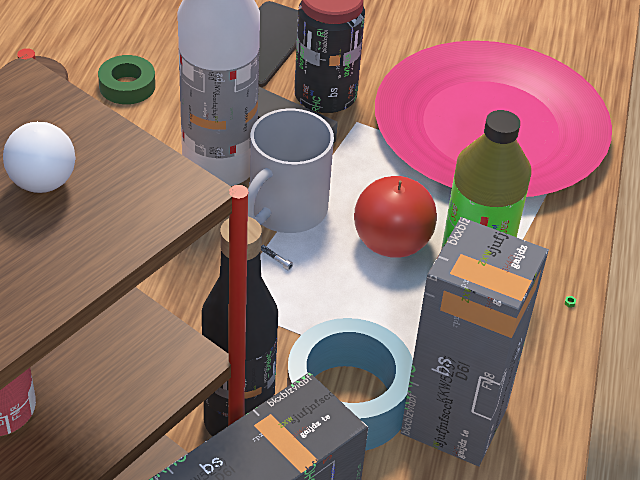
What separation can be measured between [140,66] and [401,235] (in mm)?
381

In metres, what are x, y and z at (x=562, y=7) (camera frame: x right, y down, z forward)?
(0.289, -0.277, 1.551)

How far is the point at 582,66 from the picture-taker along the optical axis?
1.475 meters

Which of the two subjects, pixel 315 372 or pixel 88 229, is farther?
pixel 315 372

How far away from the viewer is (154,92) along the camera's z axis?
140.5 centimetres

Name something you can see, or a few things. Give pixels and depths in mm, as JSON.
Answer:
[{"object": "bolt", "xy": [278, 258], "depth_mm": 1236}]

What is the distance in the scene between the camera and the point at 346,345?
3.735ft

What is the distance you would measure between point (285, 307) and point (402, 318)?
10.8cm

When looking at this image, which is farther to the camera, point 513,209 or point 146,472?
point 513,209

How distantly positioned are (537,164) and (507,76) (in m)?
0.140

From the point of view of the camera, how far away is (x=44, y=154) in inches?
30.22

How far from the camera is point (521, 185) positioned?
1151mm

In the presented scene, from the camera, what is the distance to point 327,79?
1.355 meters

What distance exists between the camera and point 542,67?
1.445 meters

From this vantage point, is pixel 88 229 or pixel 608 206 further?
pixel 608 206

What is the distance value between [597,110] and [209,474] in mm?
746

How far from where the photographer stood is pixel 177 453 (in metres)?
1.070

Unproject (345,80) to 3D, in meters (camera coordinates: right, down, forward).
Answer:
(0.027, -0.167, 1.363)
